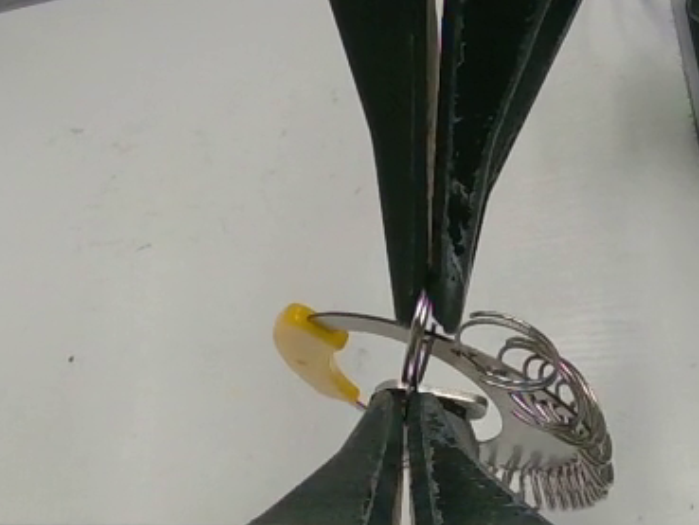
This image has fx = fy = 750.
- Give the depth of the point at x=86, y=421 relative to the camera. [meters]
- ~0.541 m
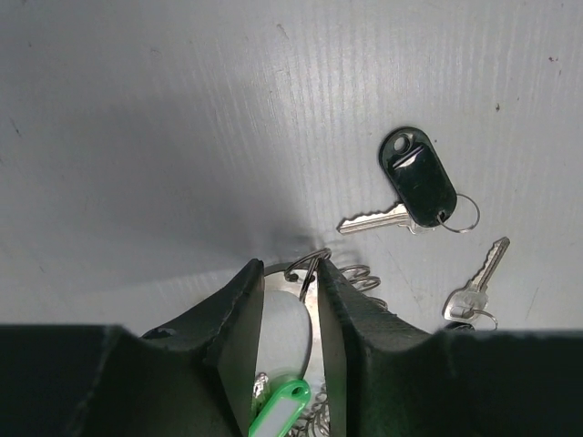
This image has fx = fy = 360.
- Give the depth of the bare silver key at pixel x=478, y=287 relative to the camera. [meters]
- ~0.191 m
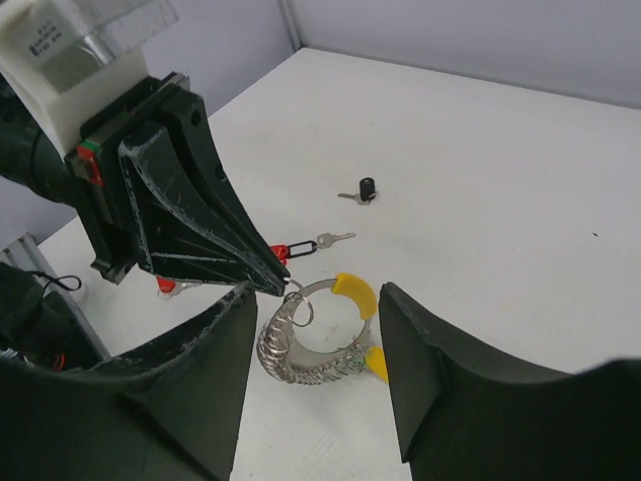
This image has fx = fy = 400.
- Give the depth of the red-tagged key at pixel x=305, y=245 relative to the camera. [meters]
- ~0.531 m
